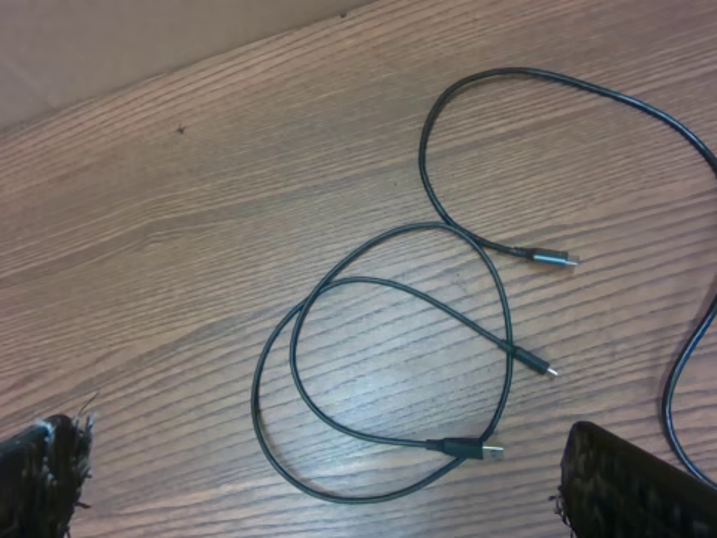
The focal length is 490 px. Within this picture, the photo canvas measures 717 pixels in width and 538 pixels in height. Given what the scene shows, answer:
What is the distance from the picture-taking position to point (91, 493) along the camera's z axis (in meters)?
0.35

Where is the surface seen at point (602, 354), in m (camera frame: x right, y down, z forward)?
(0.163, 0.057, 0.333)

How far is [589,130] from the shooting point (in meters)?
0.38

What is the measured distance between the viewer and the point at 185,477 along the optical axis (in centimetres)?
34.5

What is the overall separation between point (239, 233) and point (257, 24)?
19.8 centimetres

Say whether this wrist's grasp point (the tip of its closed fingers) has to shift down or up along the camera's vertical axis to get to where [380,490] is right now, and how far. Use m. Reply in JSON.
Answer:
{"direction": "down", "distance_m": 0.115}

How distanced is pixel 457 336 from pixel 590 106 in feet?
0.69

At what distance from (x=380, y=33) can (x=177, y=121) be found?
0.658 feet

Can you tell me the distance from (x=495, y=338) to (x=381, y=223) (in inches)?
4.72

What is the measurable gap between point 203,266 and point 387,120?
7.67 inches

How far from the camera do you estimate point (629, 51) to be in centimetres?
39.5

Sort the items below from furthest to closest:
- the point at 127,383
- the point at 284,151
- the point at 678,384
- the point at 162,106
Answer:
1. the point at 162,106
2. the point at 284,151
3. the point at 127,383
4. the point at 678,384

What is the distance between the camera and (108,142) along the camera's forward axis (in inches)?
17.31

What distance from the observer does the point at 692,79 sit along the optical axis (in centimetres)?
38.1

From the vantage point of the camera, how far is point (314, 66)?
1.417 feet

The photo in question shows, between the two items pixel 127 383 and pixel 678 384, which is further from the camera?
pixel 127 383

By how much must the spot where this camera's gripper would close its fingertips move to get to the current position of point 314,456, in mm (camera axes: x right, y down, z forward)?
(-25, 97, 244)

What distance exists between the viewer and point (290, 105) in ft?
1.39

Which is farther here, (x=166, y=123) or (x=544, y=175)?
(x=166, y=123)

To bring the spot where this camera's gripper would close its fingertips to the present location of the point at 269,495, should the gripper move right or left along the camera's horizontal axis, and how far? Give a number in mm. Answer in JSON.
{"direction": "left", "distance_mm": 57}

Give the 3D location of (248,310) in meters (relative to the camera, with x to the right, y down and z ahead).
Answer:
(-0.086, 0.032, 0.376)

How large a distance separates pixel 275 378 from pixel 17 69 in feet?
1.17

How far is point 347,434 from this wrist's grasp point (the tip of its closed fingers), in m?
0.26

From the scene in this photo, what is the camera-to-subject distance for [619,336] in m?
0.34

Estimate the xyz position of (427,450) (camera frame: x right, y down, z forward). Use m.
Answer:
(0.046, 0.122, 0.330)

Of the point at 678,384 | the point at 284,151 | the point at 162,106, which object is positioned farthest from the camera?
the point at 162,106
